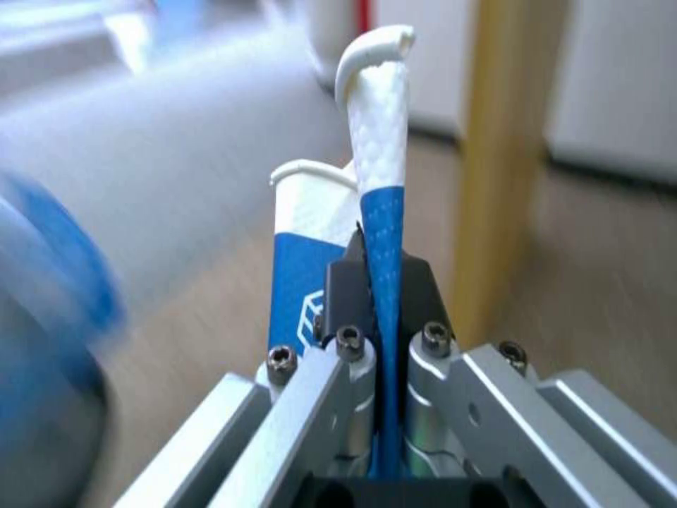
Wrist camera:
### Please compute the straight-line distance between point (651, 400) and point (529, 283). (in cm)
19.0

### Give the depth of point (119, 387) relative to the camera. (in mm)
522

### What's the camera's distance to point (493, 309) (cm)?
55.6

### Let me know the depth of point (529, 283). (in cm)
57.6

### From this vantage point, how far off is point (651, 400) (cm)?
43.5

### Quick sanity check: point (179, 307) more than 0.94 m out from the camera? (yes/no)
No.

